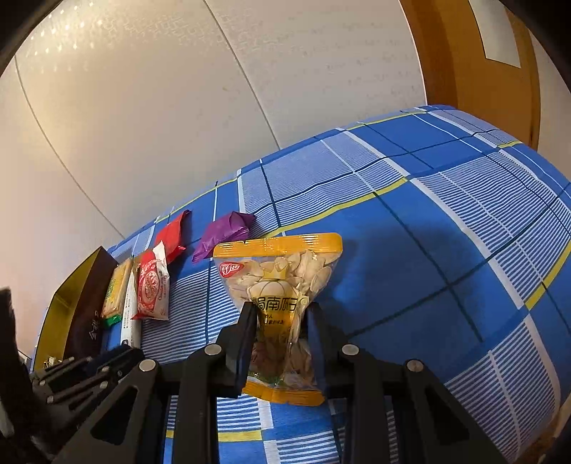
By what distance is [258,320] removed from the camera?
111 mm

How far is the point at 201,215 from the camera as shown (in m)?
0.28

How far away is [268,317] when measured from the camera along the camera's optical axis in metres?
0.11

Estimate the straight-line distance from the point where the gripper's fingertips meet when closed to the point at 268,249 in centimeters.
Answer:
3.7

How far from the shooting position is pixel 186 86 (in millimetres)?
258

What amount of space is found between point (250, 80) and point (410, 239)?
0.33m

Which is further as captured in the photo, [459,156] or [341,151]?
[341,151]

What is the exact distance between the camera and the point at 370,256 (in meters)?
0.15

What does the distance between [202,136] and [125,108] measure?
0.525 feet

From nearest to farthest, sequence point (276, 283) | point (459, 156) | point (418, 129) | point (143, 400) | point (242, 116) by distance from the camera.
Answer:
point (143, 400) → point (276, 283) → point (459, 156) → point (418, 129) → point (242, 116)

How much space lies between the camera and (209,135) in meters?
0.33

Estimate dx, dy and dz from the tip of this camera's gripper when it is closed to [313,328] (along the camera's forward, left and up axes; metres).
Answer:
(-0.034, -0.014, 0.000)

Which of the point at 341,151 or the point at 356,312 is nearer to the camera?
the point at 356,312

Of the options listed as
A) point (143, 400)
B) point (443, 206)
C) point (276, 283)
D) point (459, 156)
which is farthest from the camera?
point (459, 156)

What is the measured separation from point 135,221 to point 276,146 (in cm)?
33.2

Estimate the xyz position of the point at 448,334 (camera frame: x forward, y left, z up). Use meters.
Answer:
(0.091, -0.095, -0.049)

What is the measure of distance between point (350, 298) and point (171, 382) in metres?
0.11

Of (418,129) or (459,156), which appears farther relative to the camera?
(418,129)

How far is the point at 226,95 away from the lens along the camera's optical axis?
0.938 feet

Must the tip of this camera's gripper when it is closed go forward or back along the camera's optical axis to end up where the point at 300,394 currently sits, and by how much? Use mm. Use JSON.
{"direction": "back", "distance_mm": 34}

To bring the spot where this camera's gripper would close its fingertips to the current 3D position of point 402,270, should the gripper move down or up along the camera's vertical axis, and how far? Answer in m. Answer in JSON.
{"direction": "up", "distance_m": 0.022}

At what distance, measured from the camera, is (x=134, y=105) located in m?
0.25

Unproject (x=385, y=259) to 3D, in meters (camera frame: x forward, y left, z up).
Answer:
(0.142, -0.073, -0.007)

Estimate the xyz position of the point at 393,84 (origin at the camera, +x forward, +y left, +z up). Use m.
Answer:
(0.302, -0.225, 0.328)

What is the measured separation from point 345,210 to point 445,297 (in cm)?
11.4

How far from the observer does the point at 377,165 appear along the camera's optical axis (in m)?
0.21

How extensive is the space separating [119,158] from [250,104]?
25.9 cm
